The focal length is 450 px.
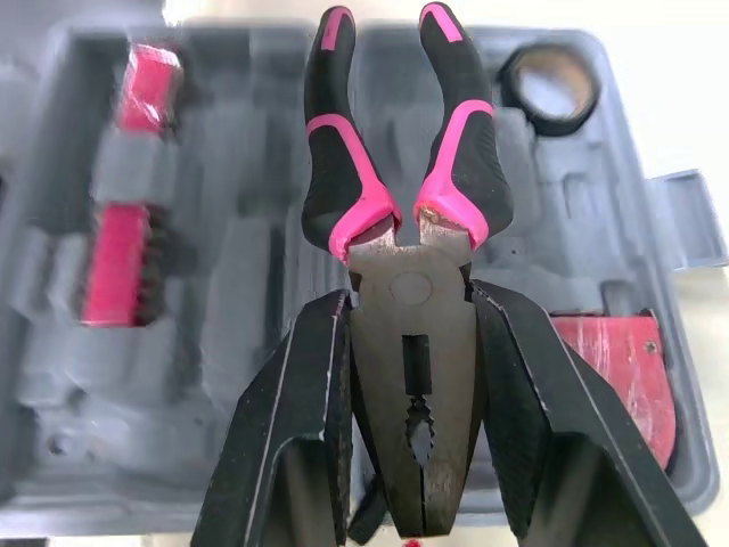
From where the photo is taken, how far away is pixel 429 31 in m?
0.133

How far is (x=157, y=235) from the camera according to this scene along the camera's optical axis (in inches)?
6.67

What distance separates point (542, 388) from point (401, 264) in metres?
0.038

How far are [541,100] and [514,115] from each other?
0.043ft

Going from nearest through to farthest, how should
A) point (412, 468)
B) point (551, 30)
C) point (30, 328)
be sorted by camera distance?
point (412, 468) → point (30, 328) → point (551, 30)

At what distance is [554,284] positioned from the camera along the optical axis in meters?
0.165

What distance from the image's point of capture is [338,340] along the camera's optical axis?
0.075 m

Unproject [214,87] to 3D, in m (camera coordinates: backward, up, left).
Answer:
(-0.200, 0.084, 0.068)

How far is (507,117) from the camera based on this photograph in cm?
18.7

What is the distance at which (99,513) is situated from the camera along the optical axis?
134mm

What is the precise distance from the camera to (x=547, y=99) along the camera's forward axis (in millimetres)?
186

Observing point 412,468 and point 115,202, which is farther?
point 115,202

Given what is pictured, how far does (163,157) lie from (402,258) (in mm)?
131

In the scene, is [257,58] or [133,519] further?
[257,58]

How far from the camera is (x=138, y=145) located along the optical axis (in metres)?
0.174

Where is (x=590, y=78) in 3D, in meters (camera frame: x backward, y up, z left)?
(-0.189, 0.083, -0.097)

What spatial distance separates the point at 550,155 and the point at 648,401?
0.325ft

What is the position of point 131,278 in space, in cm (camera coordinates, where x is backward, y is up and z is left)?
(-15.7, -0.2, 8.3)

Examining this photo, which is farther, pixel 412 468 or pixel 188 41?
pixel 188 41

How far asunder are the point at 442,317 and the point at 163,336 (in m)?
0.112

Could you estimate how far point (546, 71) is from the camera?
7.42 inches

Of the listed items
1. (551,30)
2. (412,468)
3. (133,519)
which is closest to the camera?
(412,468)

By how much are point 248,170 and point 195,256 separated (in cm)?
4.2
